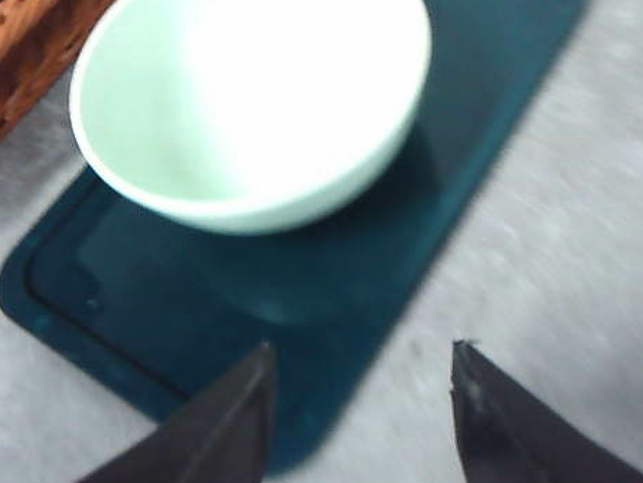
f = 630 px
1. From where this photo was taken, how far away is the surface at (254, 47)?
about 0.280 metres
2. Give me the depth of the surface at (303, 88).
about 0.280 metres
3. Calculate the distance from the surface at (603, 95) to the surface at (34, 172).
about 0.264 metres
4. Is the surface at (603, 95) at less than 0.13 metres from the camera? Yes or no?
no
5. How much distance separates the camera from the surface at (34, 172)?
about 0.310 metres
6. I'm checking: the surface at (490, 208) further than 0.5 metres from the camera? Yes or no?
no
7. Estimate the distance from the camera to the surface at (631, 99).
about 0.257 metres
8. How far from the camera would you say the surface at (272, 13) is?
about 0.272 metres
